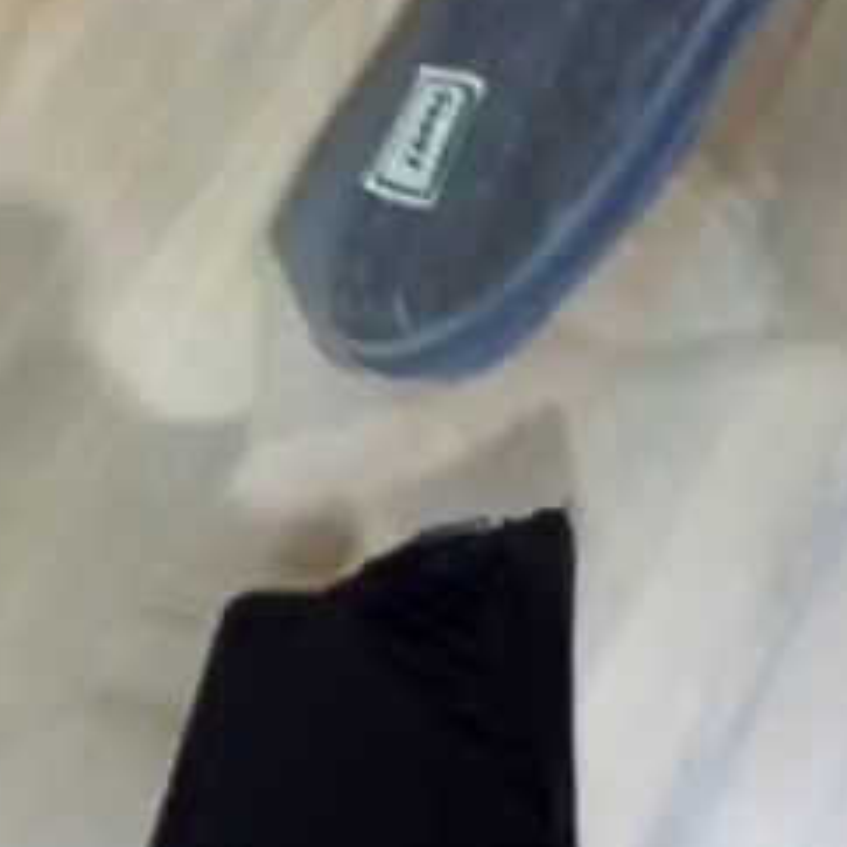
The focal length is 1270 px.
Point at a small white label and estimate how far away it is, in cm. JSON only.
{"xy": [404, 176], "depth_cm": 30.9}
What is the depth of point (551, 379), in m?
0.397
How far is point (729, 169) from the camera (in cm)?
42.8
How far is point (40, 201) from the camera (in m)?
0.324
